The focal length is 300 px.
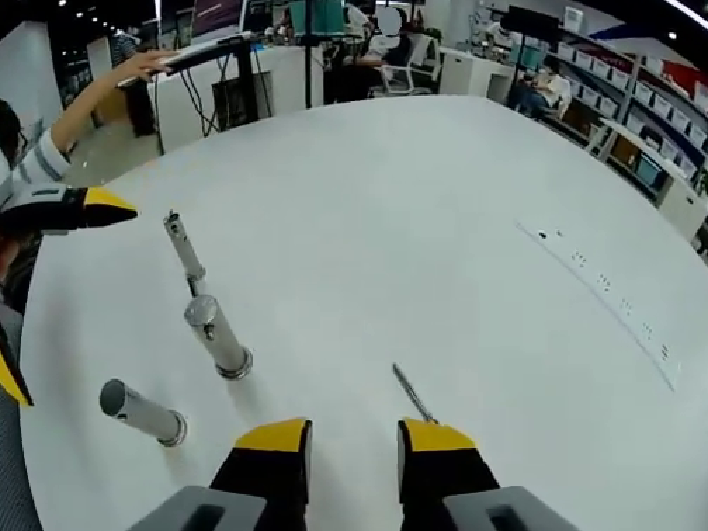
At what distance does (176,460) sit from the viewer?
12.9 centimetres

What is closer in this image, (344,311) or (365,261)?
(344,311)

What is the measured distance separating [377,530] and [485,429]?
3.65 inches

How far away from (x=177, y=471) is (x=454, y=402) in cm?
18.3

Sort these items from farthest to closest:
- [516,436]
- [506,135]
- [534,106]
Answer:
[534,106] > [506,135] > [516,436]

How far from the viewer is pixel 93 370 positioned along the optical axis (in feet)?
0.519

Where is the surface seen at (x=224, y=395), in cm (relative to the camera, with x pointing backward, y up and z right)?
(-16.4, -8.2, -8.3)

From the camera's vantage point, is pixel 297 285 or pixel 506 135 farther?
pixel 506 135

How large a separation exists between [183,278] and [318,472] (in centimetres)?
19.0

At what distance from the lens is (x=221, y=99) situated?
183.0cm

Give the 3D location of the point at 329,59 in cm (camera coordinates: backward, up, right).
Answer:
(-200.0, 169.0, -17.2)

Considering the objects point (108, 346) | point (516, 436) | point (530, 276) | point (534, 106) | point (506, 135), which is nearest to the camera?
point (516, 436)

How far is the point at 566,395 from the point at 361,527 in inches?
6.93

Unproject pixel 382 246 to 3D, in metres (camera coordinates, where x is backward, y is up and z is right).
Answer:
(-0.265, 0.017, 0.026)

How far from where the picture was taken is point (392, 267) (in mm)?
248

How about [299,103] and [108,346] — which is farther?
[299,103]

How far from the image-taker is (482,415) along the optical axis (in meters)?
0.164

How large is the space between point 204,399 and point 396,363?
13.0cm

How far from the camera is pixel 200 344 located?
187 mm

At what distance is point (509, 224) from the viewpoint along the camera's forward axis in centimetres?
30.8

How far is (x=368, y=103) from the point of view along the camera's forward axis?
0.583 metres

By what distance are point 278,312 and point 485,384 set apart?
0.157m

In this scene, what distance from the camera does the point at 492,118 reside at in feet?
2.030
